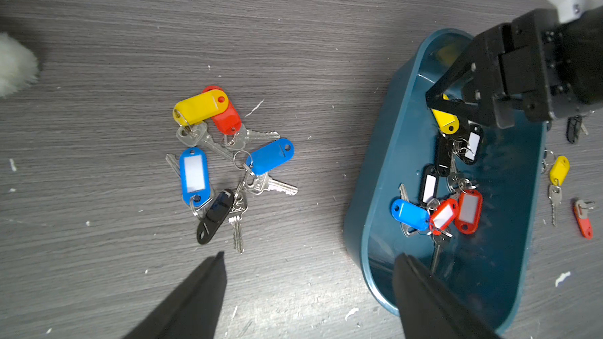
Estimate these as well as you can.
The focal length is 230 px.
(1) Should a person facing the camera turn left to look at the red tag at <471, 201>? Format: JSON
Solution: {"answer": "yes"}
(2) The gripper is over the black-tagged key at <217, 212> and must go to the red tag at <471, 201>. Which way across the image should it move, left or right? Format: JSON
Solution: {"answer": "right"}
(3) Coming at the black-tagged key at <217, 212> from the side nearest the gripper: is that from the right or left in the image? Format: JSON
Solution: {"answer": "right"}
